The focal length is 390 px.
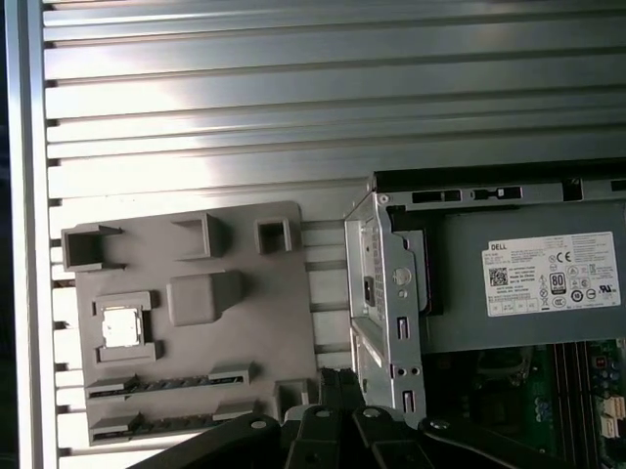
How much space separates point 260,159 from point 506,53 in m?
0.270

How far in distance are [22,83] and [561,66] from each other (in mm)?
541

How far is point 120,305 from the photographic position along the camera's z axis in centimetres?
35.5

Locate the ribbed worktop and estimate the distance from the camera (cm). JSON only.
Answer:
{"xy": [197, 98], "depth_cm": 38.1}

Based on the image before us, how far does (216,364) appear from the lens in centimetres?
36.4

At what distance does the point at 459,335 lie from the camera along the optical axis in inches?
8.53

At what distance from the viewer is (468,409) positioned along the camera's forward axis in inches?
13.70

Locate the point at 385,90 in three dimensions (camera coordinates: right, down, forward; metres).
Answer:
(0.072, -0.149, 0.384)

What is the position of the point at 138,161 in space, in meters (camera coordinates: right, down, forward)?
(-0.172, -0.077, 0.378)

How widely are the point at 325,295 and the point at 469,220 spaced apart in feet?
0.606

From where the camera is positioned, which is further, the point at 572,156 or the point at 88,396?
the point at 572,156

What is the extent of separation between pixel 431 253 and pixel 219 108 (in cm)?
27.1

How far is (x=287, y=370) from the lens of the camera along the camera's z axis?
1.197ft

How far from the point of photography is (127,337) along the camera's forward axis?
35.1cm

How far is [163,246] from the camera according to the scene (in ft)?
1.205

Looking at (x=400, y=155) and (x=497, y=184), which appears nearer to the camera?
(x=497, y=184)

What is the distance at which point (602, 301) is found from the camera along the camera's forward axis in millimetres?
219
